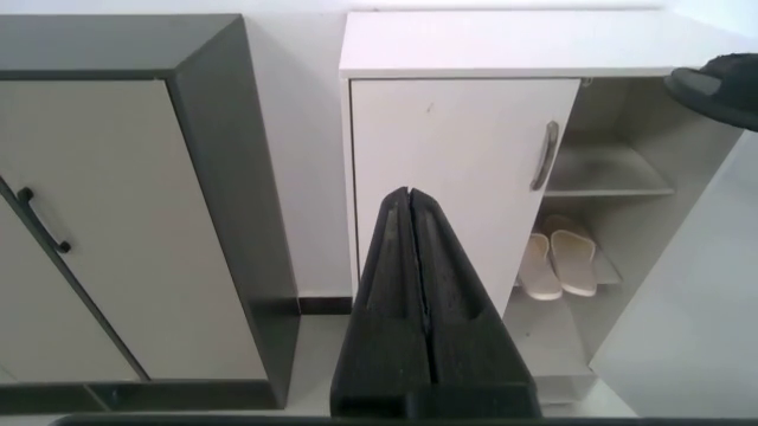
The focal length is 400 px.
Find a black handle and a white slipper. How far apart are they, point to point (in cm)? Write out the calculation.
Black handle: at (25, 195), depth ~ 49.1 cm
White slipper: at (572, 244), depth ~ 76.9 cm
Gap across the image ~ 81.9 cm
Depth gap = 76.9 - 49.1 = 27.8 cm
Total distance = sqrt(gap across the image**2 + depth gap**2) = sqrt(81.9**2 + 27.8**2) = 86.5 cm
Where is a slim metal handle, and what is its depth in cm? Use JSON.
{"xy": [551, 130], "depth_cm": 43.8}
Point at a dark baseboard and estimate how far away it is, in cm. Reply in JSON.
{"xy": [314, 305], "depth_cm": 106.8}
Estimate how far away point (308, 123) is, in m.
0.735
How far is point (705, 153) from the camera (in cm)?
53.3
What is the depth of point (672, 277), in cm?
60.2
